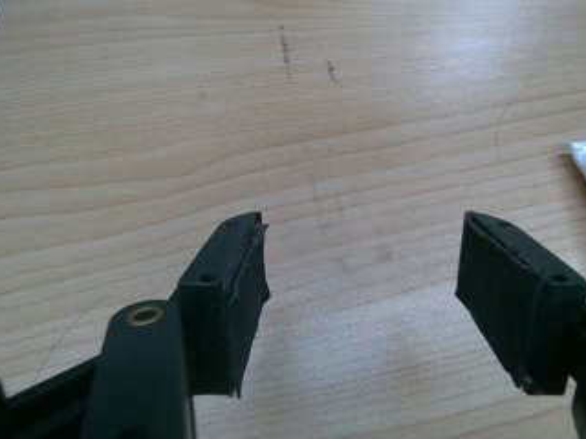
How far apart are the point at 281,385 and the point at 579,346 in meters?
0.087

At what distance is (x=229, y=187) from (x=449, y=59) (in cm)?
12.9

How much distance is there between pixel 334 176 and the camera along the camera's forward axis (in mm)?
165

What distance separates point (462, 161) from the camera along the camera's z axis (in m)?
0.165

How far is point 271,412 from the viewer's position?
0.123 metres

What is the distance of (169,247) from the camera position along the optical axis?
15.3 centimetres

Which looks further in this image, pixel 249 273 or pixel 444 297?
pixel 444 297

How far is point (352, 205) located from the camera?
15.8 centimetres

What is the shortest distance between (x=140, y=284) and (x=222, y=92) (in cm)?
9.7

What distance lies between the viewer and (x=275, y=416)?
12.3 centimetres

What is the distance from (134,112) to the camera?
7.38 inches

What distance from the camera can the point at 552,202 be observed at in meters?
0.153

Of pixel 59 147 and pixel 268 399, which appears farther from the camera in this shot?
pixel 59 147

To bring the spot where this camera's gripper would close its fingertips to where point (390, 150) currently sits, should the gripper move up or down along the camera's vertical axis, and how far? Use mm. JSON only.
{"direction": "up", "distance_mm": 37}

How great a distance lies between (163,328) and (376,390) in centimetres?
8.4

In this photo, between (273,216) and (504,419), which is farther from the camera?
(273,216)

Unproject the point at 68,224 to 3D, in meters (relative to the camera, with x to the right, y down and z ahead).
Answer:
(-0.087, 0.002, 0.160)

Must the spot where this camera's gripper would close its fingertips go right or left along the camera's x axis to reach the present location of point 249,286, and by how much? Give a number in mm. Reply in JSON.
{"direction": "left", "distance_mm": 27}

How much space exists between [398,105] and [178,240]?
0.376 ft

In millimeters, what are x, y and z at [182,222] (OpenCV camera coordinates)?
(-43, 1, 158)

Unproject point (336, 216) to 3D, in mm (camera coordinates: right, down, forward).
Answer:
(17, -1, 156)

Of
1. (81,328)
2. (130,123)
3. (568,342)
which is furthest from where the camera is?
(130,123)

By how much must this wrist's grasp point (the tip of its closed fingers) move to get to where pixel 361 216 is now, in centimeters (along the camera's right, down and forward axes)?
(1.0, -0.9, 4.2)

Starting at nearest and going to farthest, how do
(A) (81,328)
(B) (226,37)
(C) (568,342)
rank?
1. (C) (568,342)
2. (A) (81,328)
3. (B) (226,37)

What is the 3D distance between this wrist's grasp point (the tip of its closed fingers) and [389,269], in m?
0.037

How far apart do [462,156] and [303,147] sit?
6.9 cm

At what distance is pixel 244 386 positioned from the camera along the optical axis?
12.7 centimetres
